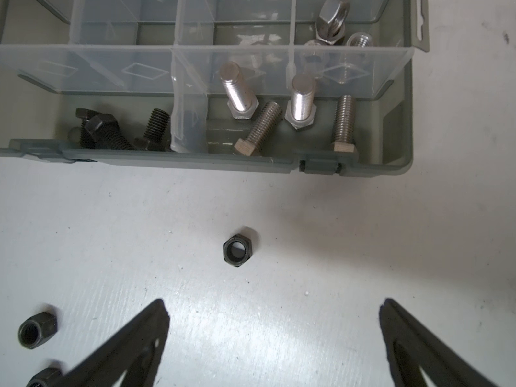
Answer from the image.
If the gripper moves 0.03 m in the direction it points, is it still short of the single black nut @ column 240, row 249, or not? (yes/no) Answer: Yes.
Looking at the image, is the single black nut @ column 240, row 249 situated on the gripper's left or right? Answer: Left.
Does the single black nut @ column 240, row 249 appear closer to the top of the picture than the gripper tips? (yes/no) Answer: Yes.
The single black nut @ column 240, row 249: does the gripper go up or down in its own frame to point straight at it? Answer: Down.
